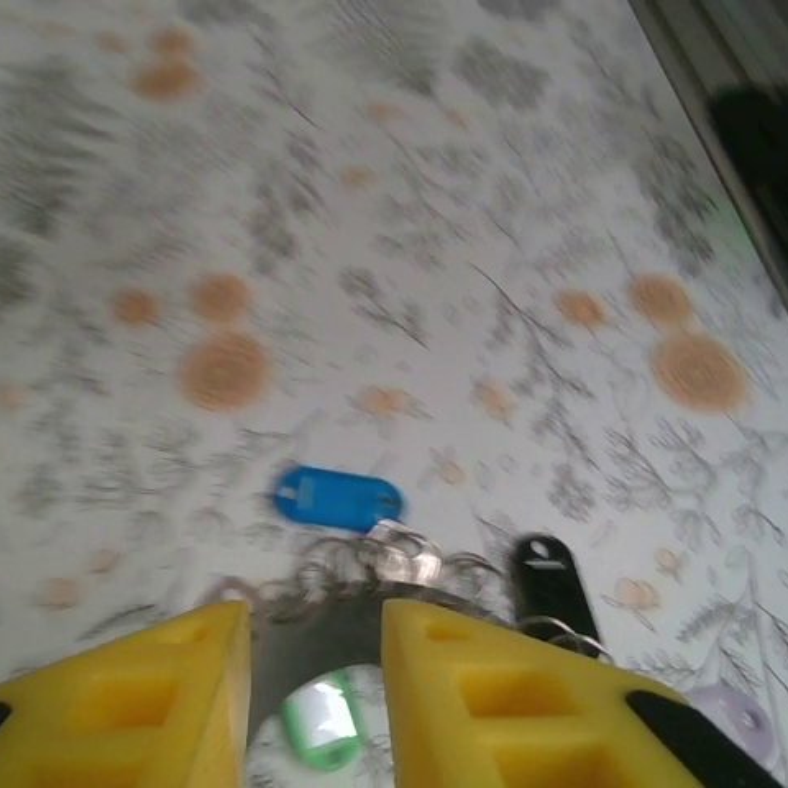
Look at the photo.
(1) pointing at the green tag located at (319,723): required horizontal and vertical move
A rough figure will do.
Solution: The planar move that aligns the end effector with the green tag located at (319,723) is 0.00 meters to the right and 0.11 meters down.
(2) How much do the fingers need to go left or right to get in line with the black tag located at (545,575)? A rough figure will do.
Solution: The side offset from the fingertips to the black tag located at (545,575) works out to 0.08 meters to the right.
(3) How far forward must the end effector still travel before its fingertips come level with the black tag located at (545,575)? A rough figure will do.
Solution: In the gripper's forward direction, the gap from the tips to the black tag located at (545,575) measures 0.10 meters.
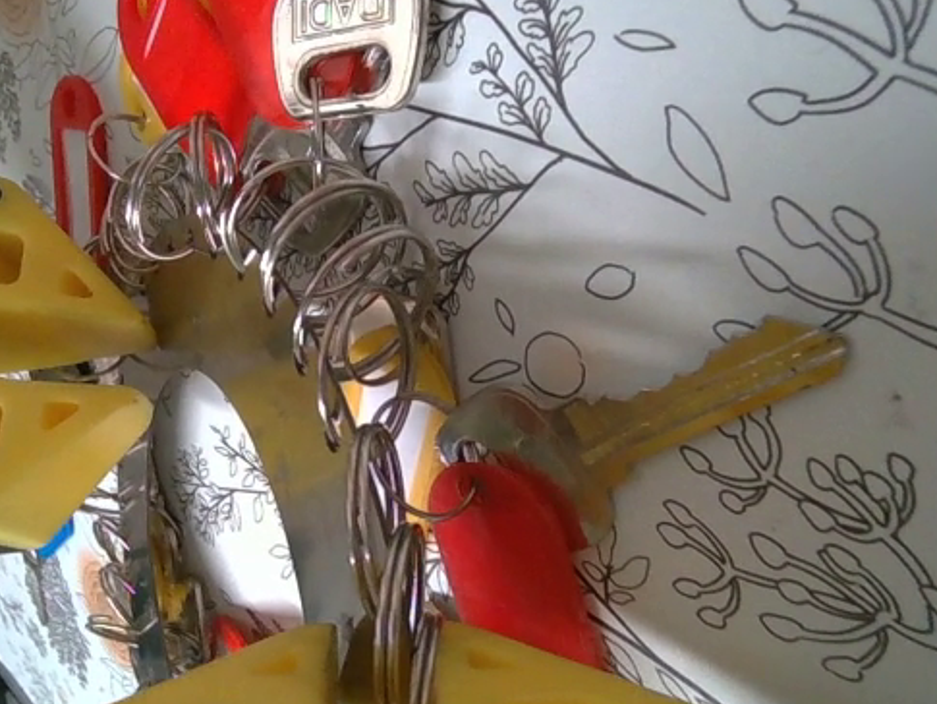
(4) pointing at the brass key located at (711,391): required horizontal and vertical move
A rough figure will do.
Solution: The planar move that aligns the end effector with the brass key located at (711,391) is 0.04 meters to the right and 0.03 meters up.
